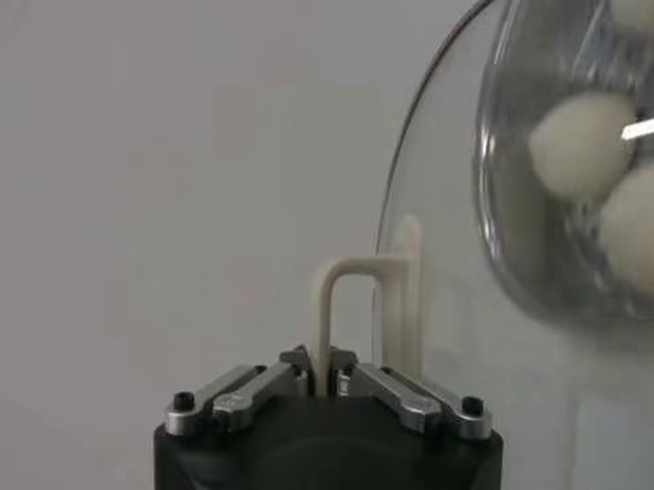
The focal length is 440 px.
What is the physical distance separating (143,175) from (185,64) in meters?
0.146

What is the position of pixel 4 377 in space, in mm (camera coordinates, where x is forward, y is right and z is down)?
(491, -383, 157)

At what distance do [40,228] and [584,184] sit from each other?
0.553m

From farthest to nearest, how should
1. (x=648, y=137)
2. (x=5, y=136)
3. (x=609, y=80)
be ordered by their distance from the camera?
(x=5, y=136) > (x=609, y=80) > (x=648, y=137)

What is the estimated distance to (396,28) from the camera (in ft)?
1.817

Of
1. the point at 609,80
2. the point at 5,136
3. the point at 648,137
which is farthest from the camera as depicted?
the point at 5,136

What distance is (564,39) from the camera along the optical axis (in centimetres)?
33.8

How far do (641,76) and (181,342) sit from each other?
491mm

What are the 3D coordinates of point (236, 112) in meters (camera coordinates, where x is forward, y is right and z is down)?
(0.531, -0.112, -0.162)

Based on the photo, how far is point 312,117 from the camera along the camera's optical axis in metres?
0.540

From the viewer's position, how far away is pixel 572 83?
1.096ft

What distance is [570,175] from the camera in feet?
0.994

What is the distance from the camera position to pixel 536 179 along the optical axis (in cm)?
33.9

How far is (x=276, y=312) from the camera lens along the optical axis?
1.723 ft

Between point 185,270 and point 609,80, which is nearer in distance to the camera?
point 609,80

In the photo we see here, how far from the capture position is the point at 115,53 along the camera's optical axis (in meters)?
0.520

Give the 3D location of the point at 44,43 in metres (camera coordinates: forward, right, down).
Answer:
(0.511, -0.346, -0.247)

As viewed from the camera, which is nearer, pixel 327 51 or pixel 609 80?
pixel 609 80

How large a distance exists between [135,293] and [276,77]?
314mm

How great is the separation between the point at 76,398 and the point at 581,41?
60.9 centimetres

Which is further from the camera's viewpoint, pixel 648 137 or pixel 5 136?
pixel 5 136

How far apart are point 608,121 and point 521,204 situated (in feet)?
0.267

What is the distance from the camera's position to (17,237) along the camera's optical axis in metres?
0.499
